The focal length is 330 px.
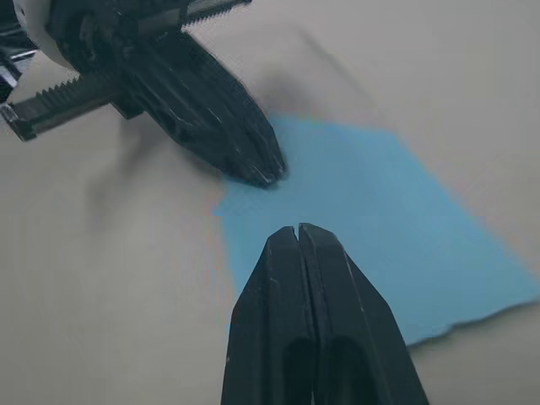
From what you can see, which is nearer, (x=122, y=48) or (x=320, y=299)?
(x=320, y=299)

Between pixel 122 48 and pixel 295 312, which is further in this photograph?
pixel 122 48

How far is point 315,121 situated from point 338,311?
11.6 centimetres

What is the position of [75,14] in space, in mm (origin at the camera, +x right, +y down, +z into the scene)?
(-76, -72, 127)

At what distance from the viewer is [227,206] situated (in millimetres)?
136

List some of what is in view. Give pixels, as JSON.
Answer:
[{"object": "sheet", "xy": [380, 219]}]

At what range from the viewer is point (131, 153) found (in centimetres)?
17.4

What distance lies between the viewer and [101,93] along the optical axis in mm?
133

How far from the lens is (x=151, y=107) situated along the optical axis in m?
0.131

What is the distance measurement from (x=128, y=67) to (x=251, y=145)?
0.057 metres

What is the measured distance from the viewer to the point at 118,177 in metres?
0.167

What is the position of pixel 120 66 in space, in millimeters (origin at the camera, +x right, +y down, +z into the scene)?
(-60, -53, 130)

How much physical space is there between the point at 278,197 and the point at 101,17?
0.310 feet

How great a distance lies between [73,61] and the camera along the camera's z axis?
0.454 feet

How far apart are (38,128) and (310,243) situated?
0.381ft

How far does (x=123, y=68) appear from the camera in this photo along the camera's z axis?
0.130 metres

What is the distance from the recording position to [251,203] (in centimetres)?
13.4

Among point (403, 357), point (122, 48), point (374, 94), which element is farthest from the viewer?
point (374, 94)
